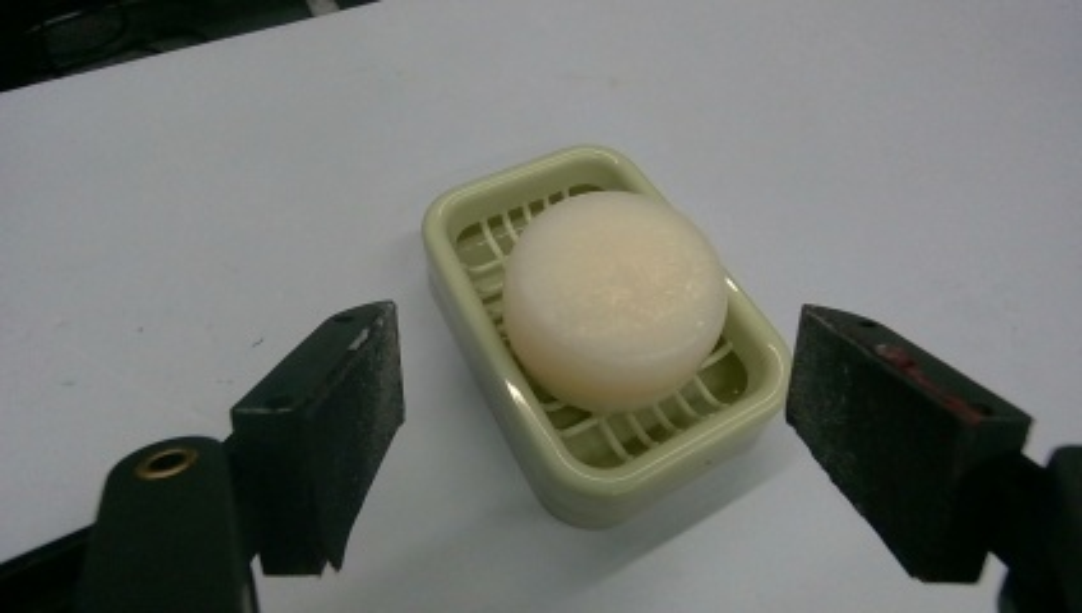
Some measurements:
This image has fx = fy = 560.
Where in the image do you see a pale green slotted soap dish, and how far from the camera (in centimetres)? (473, 218), 20 cm
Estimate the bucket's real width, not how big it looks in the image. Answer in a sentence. I'd need a view that shows the bucket, and this one doesn't.
